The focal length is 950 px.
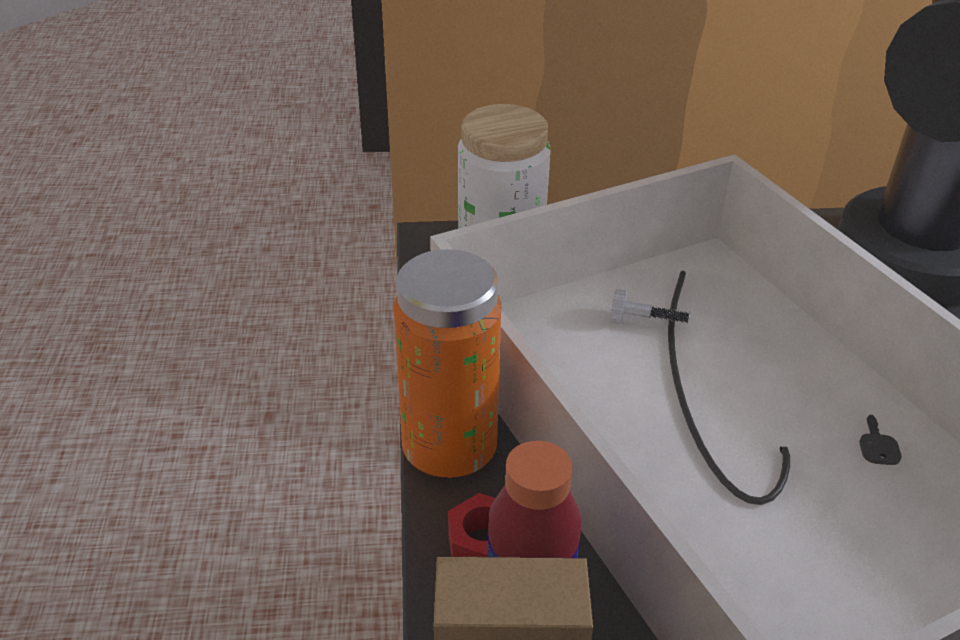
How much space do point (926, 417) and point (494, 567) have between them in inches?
13.88

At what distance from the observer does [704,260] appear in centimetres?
75.9

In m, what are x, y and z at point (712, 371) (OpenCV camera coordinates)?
(0.161, 0.036, 0.660)

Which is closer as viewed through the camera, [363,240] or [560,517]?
[560,517]

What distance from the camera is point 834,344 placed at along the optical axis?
2.241 feet

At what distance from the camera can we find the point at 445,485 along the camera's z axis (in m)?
0.583

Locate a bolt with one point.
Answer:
[642,309]

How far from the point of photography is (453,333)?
0.510 m

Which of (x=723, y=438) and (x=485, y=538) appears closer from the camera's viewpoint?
(x=485, y=538)

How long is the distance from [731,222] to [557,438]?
29.9 cm

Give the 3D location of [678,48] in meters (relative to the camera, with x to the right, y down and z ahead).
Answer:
(0.221, -0.302, 1.063)

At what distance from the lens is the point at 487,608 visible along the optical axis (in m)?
0.413

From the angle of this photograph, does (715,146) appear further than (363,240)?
No

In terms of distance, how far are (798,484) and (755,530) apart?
0.049 m

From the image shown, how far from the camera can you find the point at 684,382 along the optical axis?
0.651 metres

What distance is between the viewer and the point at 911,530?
1.828 feet

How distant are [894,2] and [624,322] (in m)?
0.605

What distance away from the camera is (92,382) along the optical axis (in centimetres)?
161.5

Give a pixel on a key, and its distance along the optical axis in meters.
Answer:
(879, 445), 0.604 meters
